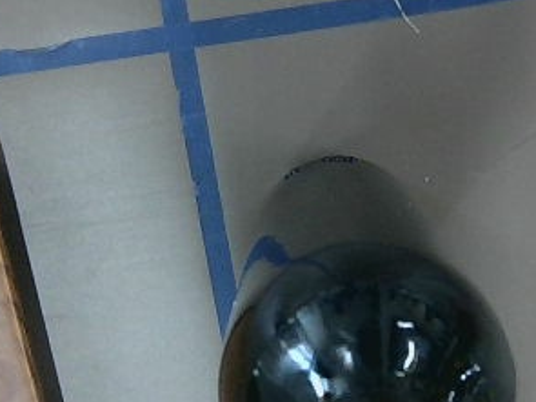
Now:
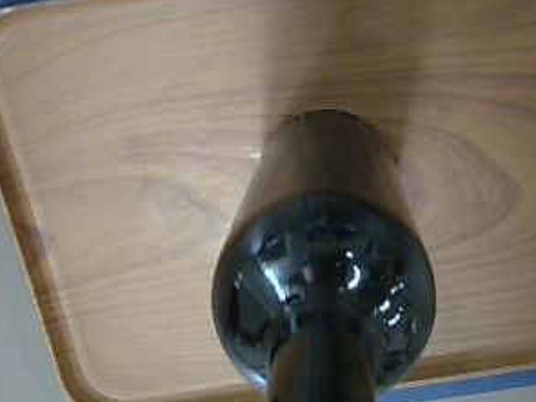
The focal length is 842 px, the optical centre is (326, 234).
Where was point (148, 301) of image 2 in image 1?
out of view
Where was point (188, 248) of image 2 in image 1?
out of view
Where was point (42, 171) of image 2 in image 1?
out of view
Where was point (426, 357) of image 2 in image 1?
out of view
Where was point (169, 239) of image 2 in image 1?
out of view
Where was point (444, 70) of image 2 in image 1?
out of view
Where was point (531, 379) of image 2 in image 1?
out of view
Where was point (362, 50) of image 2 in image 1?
out of view
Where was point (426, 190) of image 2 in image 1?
out of view
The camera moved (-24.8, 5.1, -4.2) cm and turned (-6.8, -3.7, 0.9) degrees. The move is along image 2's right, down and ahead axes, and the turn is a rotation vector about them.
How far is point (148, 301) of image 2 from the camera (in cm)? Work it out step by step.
Same point in image 1: out of view, so can't triangulate
Estimated depth ≈ 43.8 cm
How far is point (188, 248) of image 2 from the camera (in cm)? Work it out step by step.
Same point in image 1: out of view, so can't triangulate
Estimated depth ≈ 42.8 cm
